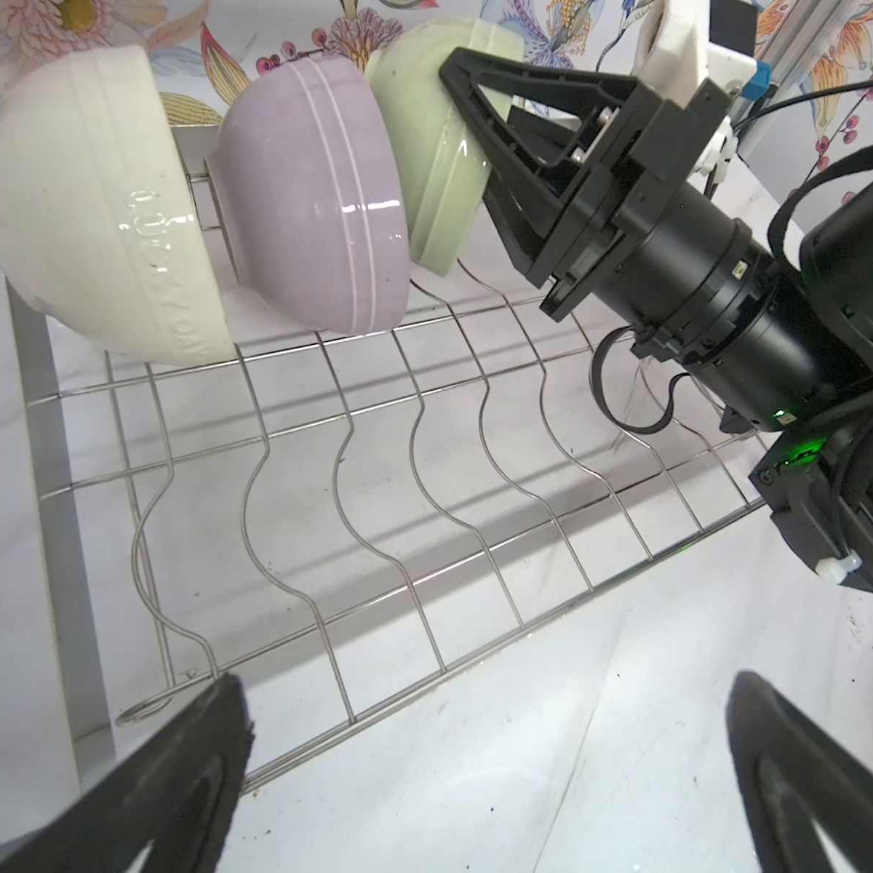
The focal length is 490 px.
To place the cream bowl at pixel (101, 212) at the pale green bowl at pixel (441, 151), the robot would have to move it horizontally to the right in the image.
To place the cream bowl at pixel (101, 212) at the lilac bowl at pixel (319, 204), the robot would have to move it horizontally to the right in the image.
